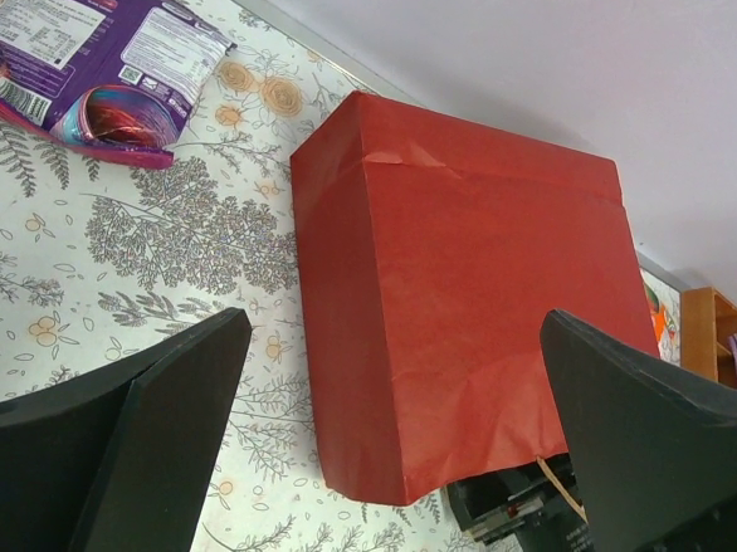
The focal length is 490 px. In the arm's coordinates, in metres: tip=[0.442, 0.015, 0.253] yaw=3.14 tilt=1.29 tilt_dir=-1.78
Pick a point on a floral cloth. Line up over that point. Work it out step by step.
Floral cloth: pixel (118, 255)
Where the gripper would land: (192, 380)
Gap right in the image ≈ -0.059 m
Gap up in the image ≈ 0.078 m
Image right, in the arm's axes = (cos(yaw), sin(yaw)) = (cos(3.14), sin(3.14)) = (-1.000, 0.002)
Image up, in the arm's axes = (-sin(yaw), cos(yaw)) = (-0.002, -1.000)
Move = gap right × image right + gap up × image up = -0.059 × (-1.000, 0.002) + 0.078 × (-0.002, -1.000) = (0.059, -0.078) m
New position = tip + move = (0.442, 0.015) + (0.059, -0.078) = (0.501, -0.063) m
Length of the move = √(0.059² + (-0.078)²) = 0.098 m
Lined up before moving (within 0.02 m)? 0.098 ≥ 0.02, so no
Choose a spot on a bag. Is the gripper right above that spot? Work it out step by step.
Bag: pixel (448, 230)
Where the gripper would land: (192, 380)
Gap right in the image ≈ 0.124 m
Gap up in the image ≈ 0.098 m
Image right, in the arm's axes = (cos(yaw), sin(yaw)) = (cos(3.14), sin(3.14)) = (-1.000, 0.002)
Image up, in the arm's axes = (-sin(yaw), cos(yaw)) = (-0.002, -1.000)
Move = gap right × image right + gap up × image up = 0.124 × (-1.000, 0.002) + 0.098 × (-0.002, -1.000) = (-0.124, -0.098) m
New position = tip + move = (0.442, 0.015) + (-0.124, -0.098) = (0.318, -0.083) m
Length of the move = √((-0.124)² + (-0.098)²) = 0.158 m
Lined up (within 0.02 m)? 0.158 ≥ 0.02, so no
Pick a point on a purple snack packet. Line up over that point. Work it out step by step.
Purple snack packet: pixel (110, 62)
Where the gripper would land: (192, 380)
Gap right in the image ≈ -0.090 m
Gap up in the image ≈ 0.200 m
Image right, in the arm's axes = (cos(yaw), sin(yaw)) = (cos(3.14), sin(3.14)) = (-1.000, 0.002)
Image up, in the arm's axes = (-sin(yaw), cos(yaw)) = (-0.002, -1.000)
Move = gap right × image right + gap up × image up = -0.090 × (-1.000, 0.002) + 0.200 × (-0.002, -1.000) = (0.090, -0.200) m
New position = tip + move = (0.442, 0.015) + (0.090, -0.200) = (0.532, -0.185) m
Length of the move = √(0.090² + (-0.200)²) = 0.219 m
Lined up before moving (within 0.02 m)? 0.219 ≥ 0.02, so no
